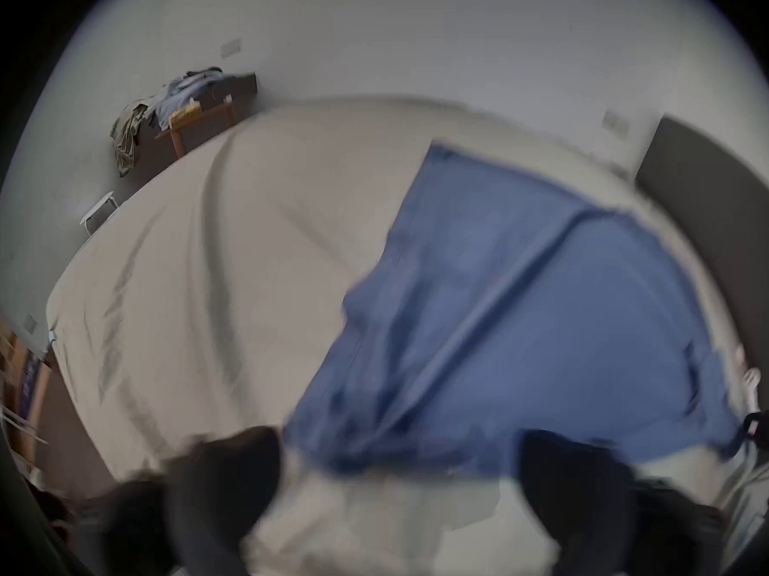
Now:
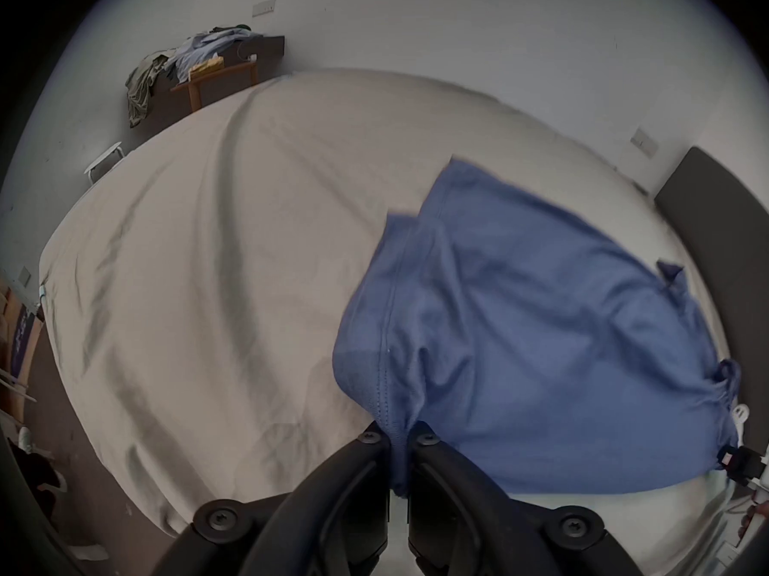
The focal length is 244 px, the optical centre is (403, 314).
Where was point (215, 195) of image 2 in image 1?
[203, 241]
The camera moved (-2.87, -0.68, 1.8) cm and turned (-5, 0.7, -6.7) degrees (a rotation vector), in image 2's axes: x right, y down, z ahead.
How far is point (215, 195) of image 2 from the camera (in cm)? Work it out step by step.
In image 1: (203, 241)
Lens distortion: too large to triangulate
Estimated depth ≈ 18.6 cm
